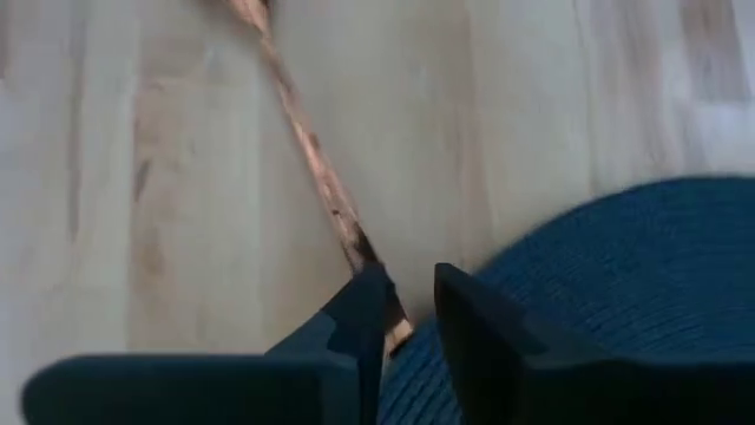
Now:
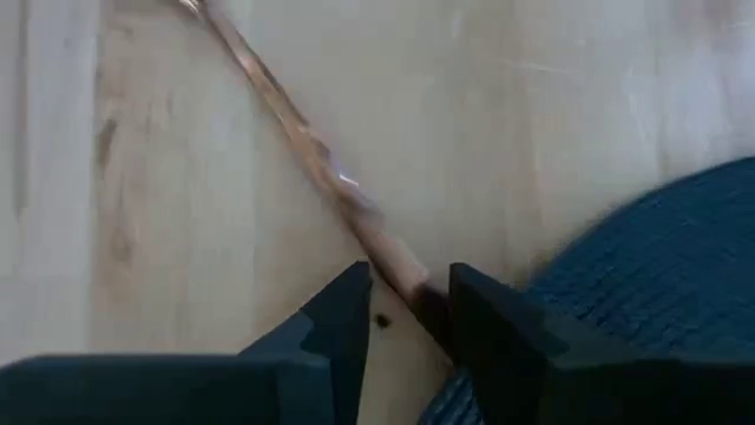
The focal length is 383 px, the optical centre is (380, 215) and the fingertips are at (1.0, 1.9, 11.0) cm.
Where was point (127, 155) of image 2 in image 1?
[160, 187]
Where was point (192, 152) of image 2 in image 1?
[212, 185]
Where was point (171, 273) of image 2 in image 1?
[195, 283]
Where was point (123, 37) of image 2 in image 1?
[158, 93]
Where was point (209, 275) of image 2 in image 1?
[225, 284]
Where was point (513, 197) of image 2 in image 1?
[468, 214]
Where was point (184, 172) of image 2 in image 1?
[205, 201]
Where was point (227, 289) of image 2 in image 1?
[239, 295]
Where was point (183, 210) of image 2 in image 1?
[204, 231]
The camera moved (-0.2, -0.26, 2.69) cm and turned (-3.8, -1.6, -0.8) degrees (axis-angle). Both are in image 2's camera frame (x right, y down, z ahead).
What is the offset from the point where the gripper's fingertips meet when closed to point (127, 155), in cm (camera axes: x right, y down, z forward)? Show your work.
In image 1: (160, 187)
Lens distortion: small
With the camera's turn undone = (160, 187) rotated by (3.8, 1.6, 0.8) degrees = (173, 159)
Shift in x = 173 - 127 = 46 px
Pixels from centre = 173 - 380 = -207 px
Depth = (focal length · move right - pixels from centre · move ahead) / shift = (383 · (-0.2) - (-207) · 2.69) / 46 = (-76.6 - (-556.83)) / 46 = 480.23 / 46 = 10.4 cm
Right of the camera = (x - centre x) · depth / focal length = (127 - 380) · 10.4 / 383 = -6.9 cm
Down from the camera = (y - centre y) · depth / focal length = (155 - 215) · 10.4 / 383 = -1.6 cm
Offset = (right, down, depth) - fingertips = (-6.9, -1.6, 10.4) - (1.0, 1.9, 11.0) = (-7.9, -3.5, -0.6) cm
Would closing now pinch that exact spot? no
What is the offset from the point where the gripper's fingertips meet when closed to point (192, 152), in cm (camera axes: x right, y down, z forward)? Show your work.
In image 1: (212, 185)
Lens distortion: small
With the camera's turn undone = (212, 185) rotated by (3.8, 1.6, 0.8) degrees = (224, 158)
Shift in x = 224 - 192 = 32 px
Pixels from centre = 224 - 380 = -156 px
Depth = (focal length · move right - pixels from centre · move ahead) / shift = (383 · (-0.2) - (-156) · 2.69) / 32 = (-76.6 - (-419.64)) / 32 = 343.04 / 32 = 10.7 cm
Right of the camera = (x - centre x) · depth / focal length = (192 - 380) · 10.7 / 383 = -5.3 cm
Down from the camera = (y - centre y) · depth / focal length = (152 - 215) · 10.7 / 383 = -1.8 cm
Offset = (right, down, depth) - fingertips = (-5.3, -1.8, 10.7) - (1.0, 1.9, 11.0) = (-6.3, -3.7, -0.3) cm
Would closing now pinch that exact spot? no
